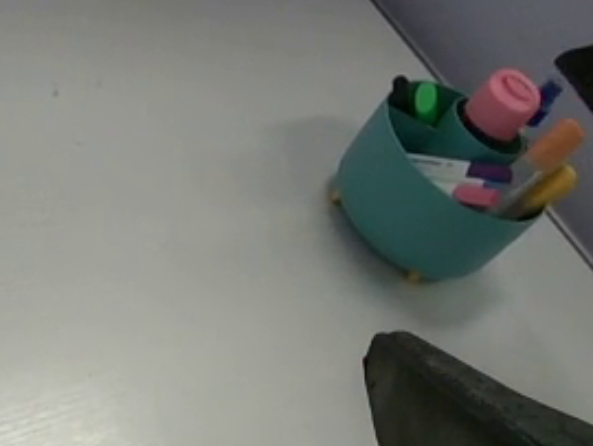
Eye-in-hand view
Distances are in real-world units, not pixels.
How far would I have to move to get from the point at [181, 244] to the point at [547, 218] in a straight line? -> 41.9cm or so.
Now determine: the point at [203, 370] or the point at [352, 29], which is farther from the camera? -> The point at [352, 29] lies farther out.
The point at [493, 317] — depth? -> It's roughly 73.8cm from the lens.
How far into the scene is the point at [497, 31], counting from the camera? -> The depth is 97.4cm.
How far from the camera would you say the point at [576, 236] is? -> Around 93.8cm.
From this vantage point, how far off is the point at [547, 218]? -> Maybe 87.9cm.
